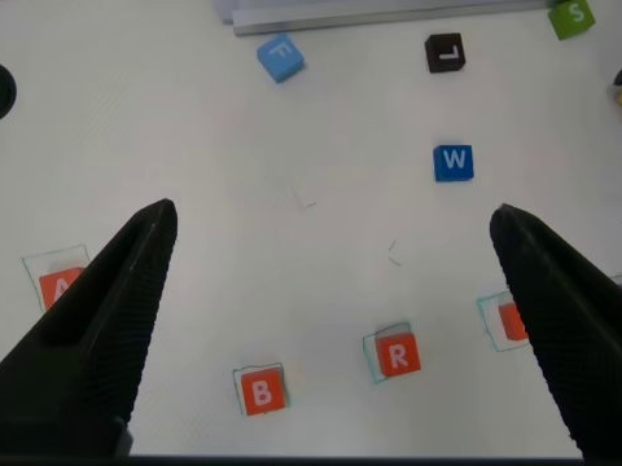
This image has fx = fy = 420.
Does a 0.01 meters opening suffice to grasp the orange block @ (399, 360) across its width? Answer yes or no.
=> No.
